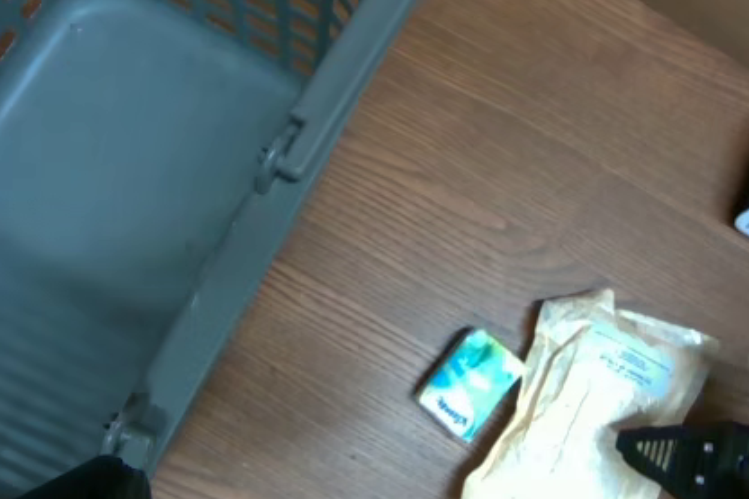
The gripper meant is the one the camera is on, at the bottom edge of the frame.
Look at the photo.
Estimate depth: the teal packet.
0.440 meters
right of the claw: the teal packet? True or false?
true
